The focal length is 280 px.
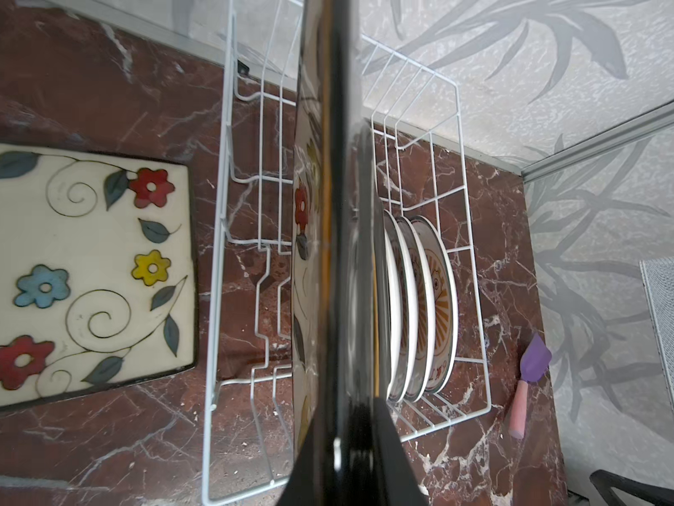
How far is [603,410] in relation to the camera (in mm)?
585

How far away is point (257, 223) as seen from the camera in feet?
1.23

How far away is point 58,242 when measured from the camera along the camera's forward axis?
10.94 inches

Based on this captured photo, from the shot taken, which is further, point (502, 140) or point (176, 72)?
point (502, 140)

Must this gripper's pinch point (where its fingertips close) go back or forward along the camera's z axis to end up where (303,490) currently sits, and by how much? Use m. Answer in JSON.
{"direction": "back", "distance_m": 0.038}

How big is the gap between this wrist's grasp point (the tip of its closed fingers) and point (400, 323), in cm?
14.1

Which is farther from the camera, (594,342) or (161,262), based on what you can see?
(594,342)

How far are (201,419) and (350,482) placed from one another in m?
0.32

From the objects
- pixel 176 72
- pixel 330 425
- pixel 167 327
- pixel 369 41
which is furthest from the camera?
pixel 369 41

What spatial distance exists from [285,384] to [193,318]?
13.4 cm

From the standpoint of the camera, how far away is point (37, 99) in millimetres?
300

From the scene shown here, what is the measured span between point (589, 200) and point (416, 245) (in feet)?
2.13

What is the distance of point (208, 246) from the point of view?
1.134 ft

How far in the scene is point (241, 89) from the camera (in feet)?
1.31

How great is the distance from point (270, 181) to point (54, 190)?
209mm

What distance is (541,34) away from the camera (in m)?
0.39

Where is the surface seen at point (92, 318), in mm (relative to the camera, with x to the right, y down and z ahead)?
(-226, 57, 280)

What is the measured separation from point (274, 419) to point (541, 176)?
2.680 feet

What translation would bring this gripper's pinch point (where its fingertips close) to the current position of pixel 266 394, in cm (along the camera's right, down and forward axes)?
(-8.9, 10.7, 25.2)

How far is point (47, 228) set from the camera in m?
0.28

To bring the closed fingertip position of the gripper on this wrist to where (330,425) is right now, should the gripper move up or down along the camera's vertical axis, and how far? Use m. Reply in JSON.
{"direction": "up", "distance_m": 0.018}

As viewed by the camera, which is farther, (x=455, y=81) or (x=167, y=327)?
(x=455, y=81)

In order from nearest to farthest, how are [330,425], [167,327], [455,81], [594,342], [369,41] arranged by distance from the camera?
[330,425], [167,327], [369,41], [455,81], [594,342]

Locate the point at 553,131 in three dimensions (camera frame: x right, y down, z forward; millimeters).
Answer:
(484, -252, 602)

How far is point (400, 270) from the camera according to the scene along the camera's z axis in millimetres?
247

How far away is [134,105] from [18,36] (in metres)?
0.10

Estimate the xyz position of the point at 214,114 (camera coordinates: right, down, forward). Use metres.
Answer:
(-0.157, -0.167, 0.376)
